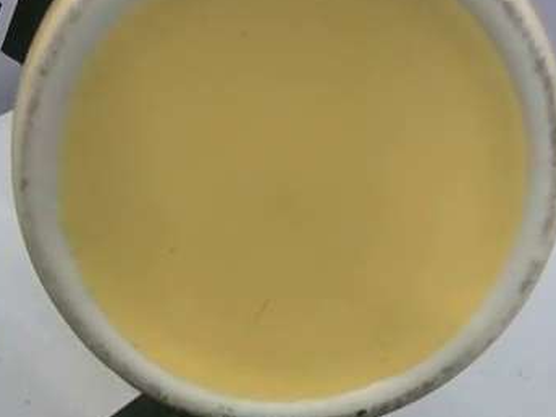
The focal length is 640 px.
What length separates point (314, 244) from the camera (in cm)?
6.7

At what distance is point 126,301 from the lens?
0.220 feet

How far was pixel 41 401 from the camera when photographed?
50.3 cm

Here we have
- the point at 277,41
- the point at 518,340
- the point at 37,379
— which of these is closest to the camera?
the point at 277,41

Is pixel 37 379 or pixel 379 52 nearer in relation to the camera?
pixel 379 52

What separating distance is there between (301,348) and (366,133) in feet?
0.081

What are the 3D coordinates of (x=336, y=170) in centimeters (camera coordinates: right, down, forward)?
(0.6, -0.4, 6.5)

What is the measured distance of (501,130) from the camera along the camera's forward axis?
67mm

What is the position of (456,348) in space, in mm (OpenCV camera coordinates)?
(21, 16, 73)

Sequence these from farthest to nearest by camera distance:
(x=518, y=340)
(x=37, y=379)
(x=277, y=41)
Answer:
(x=518, y=340)
(x=37, y=379)
(x=277, y=41)

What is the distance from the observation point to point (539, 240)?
7.1 centimetres

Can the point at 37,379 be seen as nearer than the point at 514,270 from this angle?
No

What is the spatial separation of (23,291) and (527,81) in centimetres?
57.5

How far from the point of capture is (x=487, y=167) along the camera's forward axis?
0.068m

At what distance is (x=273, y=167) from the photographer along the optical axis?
0.210 feet

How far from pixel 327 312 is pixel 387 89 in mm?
24

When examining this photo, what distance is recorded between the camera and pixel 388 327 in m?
0.071

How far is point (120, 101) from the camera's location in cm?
6.1

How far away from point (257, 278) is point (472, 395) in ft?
1.667

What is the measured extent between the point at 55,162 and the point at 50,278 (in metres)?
0.012

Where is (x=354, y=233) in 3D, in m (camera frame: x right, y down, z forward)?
(0.008, 0.003, 0.067)
